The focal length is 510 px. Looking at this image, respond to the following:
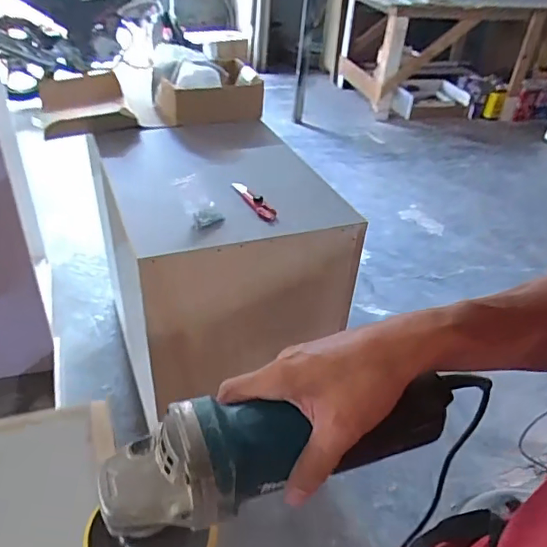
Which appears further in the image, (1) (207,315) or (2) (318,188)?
(2) (318,188)

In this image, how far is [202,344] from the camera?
1077 millimetres

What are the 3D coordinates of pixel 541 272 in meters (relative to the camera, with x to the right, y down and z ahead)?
(1.245, 0.002, 2.431)

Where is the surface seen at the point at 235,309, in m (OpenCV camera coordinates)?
(-0.081, 0.075, 1.056)

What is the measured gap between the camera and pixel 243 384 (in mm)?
355

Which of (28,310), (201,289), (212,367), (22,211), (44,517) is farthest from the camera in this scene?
(22,211)

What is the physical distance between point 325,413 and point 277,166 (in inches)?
37.37

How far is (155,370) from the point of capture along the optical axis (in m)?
1.070

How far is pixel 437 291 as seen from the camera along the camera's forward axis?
7.515 feet

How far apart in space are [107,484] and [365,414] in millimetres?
170

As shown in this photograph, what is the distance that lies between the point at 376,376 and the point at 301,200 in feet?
2.747

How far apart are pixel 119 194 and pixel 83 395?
0.877m

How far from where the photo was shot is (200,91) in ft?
4.613

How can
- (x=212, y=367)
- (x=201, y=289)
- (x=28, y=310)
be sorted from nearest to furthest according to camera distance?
1. (x=201, y=289)
2. (x=212, y=367)
3. (x=28, y=310)

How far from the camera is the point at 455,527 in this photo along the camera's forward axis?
0.476m

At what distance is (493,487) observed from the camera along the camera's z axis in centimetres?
149.3

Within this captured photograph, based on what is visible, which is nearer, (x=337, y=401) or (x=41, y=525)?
(x=337, y=401)

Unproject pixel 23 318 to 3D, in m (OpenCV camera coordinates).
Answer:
(-0.830, 0.151, 1.660)

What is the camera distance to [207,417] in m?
0.321

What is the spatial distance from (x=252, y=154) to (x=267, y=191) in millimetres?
170

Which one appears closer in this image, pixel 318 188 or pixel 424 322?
pixel 424 322

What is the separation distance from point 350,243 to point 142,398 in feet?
3.334

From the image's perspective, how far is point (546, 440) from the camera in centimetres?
159.4
